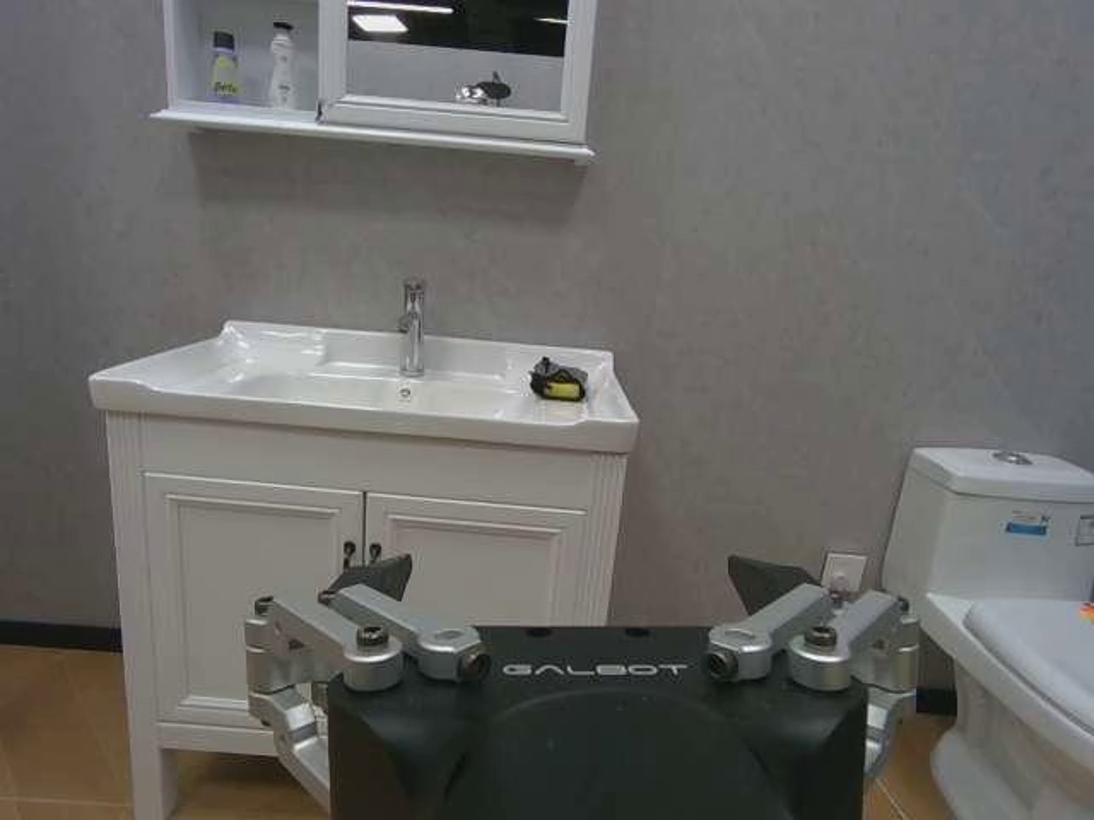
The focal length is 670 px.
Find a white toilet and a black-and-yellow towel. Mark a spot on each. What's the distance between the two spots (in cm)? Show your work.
White toilet: at (1009, 564), depth ≈ 114.3 cm
Black-and-yellow towel: at (559, 381), depth ≈ 109.8 cm
Difference in the image plane ≈ 83.8 cm
Depth difference = 114.3 - 109.8 = 4.5 cm
Total distance = sqrt(difference in the image plane^2 + depth difference^2) = sqrt(83.8^2 + 4.5^2) = 83.9 cm
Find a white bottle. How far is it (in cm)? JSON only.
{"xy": [282, 64], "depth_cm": 109.4}
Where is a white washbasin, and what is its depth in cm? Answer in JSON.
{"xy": [171, 385], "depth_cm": 91.7}
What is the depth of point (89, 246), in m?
1.220
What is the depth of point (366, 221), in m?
1.200
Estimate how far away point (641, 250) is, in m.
1.198
